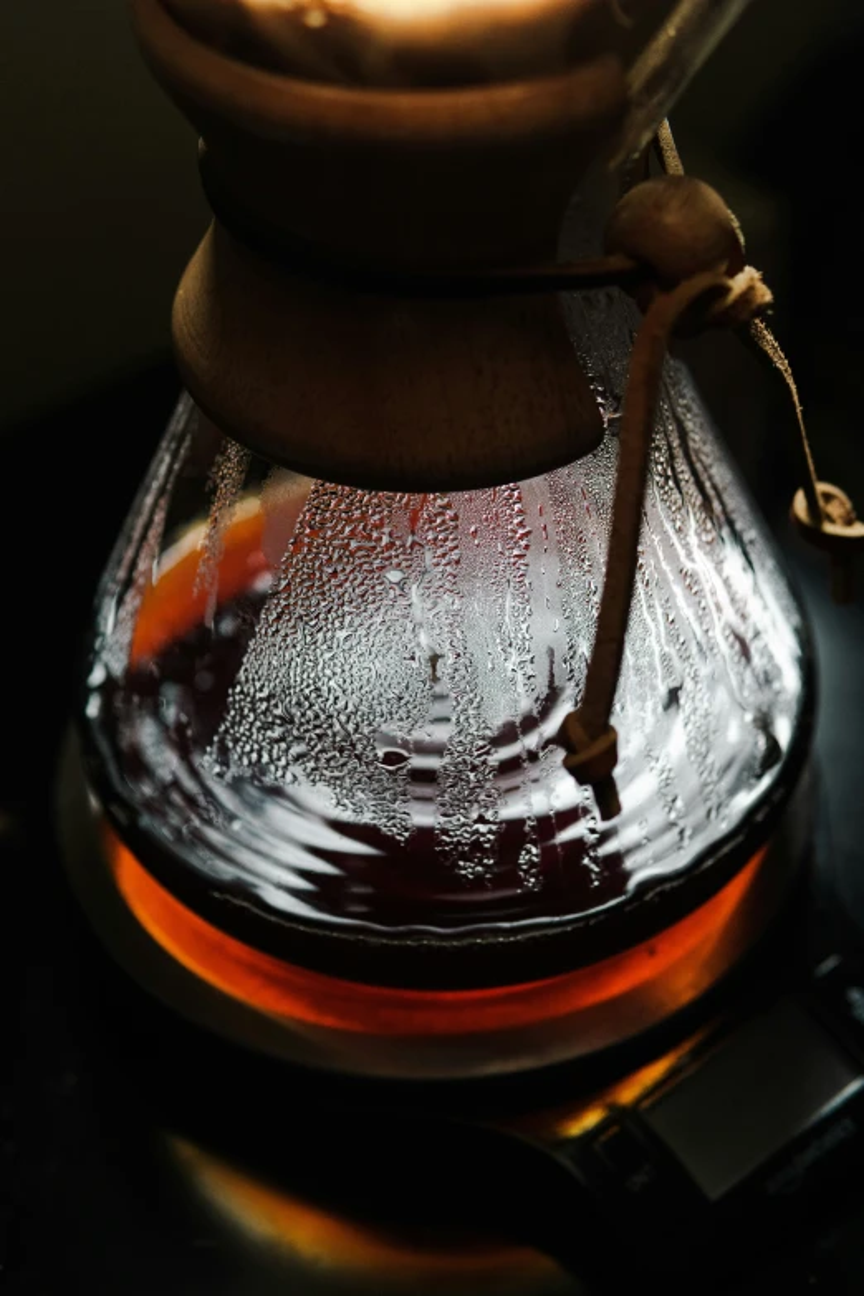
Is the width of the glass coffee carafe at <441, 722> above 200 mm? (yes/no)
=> no
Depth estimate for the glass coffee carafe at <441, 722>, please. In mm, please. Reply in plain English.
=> The glass coffee carafe at <441, 722> sits 419 mm from the camera.
